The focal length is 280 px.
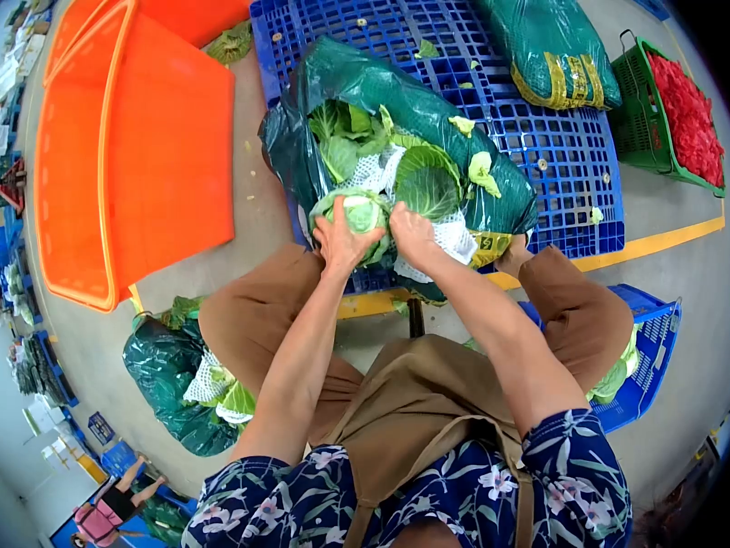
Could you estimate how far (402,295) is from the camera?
947mm

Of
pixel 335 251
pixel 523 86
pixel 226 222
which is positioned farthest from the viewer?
pixel 226 222

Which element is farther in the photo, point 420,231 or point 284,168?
point 284,168

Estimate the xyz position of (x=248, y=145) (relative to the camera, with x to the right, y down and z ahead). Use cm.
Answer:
(-40.7, -46.7, 87.6)

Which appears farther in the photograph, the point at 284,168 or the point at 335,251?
the point at 284,168

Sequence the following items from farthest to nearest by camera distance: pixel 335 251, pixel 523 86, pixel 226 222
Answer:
pixel 226 222 > pixel 523 86 > pixel 335 251

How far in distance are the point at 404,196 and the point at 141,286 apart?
1301mm

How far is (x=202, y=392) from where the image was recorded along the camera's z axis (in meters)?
0.591

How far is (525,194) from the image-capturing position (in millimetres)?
556

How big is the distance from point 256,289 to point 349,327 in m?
0.620

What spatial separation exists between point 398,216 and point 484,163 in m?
0.254

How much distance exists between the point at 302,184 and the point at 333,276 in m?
0.302

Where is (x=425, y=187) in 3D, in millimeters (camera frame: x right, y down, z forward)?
(141, -196, 608)

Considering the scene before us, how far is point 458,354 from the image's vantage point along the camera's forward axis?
46.3cm

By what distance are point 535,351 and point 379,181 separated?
486 mm

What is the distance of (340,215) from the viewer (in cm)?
48.8

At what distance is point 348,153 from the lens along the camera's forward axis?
596 mm

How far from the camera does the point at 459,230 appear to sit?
1.705ft

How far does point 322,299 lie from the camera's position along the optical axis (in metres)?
0.398

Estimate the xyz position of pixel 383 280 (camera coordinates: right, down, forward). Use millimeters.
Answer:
(54, 18, 795)

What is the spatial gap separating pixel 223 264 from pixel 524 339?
1044 mm

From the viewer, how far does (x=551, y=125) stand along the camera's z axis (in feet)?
2.073

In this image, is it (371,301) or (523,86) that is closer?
(523,86)
